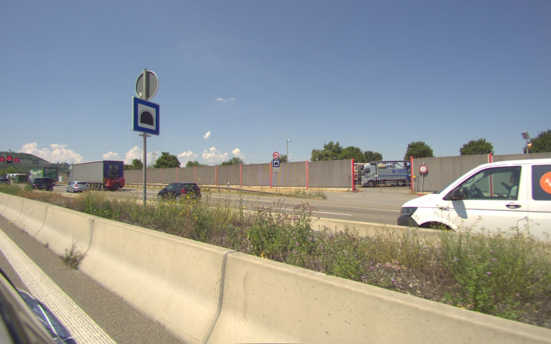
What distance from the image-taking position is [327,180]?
109ft

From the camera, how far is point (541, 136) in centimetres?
5746

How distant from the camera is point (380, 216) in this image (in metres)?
12.7

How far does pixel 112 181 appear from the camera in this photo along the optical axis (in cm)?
3664

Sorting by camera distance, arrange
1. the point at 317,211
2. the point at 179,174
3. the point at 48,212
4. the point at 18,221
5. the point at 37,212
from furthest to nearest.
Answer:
the point at 179,174, the point at 317,211, the point at 18,221, the point at 37,212, the point at 48,212

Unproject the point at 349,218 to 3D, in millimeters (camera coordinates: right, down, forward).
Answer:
(3361, 1961, 12219)

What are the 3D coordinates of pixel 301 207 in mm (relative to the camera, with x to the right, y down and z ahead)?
(1795, 2127, 17065)

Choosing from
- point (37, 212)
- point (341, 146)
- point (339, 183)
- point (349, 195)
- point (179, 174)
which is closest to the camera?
point (37, 212)

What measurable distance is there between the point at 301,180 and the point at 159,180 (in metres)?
35.8

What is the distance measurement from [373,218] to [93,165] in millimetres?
40550

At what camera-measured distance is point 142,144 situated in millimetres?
7263

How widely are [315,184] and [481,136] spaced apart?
54016 millimetres

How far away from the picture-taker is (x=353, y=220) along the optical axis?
37.2 feet

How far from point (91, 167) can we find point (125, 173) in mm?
5746

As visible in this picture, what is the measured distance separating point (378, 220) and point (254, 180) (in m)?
30.2

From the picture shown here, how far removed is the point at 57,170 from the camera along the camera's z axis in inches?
2464

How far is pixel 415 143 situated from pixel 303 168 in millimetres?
51371

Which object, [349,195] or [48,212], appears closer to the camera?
[48,212]

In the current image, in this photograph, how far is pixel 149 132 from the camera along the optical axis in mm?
7489

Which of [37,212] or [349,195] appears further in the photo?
[349,195]

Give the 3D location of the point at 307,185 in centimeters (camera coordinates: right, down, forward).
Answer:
(439, 170, 3507)

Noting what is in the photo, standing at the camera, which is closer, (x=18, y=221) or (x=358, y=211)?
(x=18, y=221)

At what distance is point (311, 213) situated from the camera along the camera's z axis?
44.4 feet
